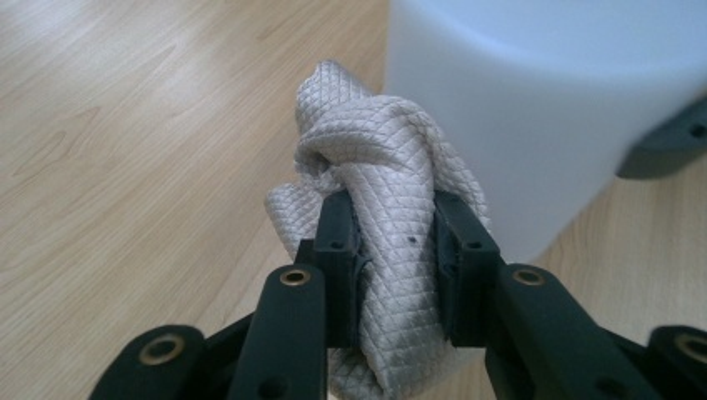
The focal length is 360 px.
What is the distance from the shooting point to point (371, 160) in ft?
0.32

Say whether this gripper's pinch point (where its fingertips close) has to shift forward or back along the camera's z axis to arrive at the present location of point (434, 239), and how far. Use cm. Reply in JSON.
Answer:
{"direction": "back", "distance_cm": 2.2}

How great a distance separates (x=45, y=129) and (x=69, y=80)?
46mm

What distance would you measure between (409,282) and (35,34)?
0.36m

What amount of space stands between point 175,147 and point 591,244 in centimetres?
23.7

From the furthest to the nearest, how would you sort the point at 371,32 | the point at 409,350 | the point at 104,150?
the point at 371,32, the point at 104,150, the point at 409,350

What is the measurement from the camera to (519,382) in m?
0.06

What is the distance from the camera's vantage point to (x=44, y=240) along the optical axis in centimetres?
18.6

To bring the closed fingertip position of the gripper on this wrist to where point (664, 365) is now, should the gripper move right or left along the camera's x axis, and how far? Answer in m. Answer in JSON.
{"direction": "right", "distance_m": 0.038}

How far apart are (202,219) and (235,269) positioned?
0.119 ft

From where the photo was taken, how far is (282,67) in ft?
0.84

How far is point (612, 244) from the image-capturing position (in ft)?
0.60

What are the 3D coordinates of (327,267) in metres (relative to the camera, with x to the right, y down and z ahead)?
(-0.005, 0.014, 0.075)

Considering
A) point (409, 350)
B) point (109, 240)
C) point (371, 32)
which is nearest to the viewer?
point (409, 350)

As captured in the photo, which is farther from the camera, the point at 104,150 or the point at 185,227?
the point at 104,150

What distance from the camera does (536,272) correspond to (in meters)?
0.07

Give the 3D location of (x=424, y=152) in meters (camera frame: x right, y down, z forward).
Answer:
(0.019, -0.013, 0.098)

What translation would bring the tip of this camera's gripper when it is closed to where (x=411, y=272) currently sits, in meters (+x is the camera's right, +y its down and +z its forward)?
(0.004, 0.009, -0.029)

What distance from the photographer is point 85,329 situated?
0.16 metres

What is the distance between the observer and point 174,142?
8.66 inches

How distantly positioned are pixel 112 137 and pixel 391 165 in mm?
207

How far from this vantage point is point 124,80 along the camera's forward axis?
251 mm

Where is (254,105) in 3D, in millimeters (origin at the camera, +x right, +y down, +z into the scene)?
(-65, -62, 236)

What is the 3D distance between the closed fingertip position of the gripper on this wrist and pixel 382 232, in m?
0.03

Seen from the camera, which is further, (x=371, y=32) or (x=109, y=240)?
(x=371, y=32)

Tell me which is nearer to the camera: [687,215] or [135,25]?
[687,215]

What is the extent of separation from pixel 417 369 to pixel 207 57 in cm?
26.1
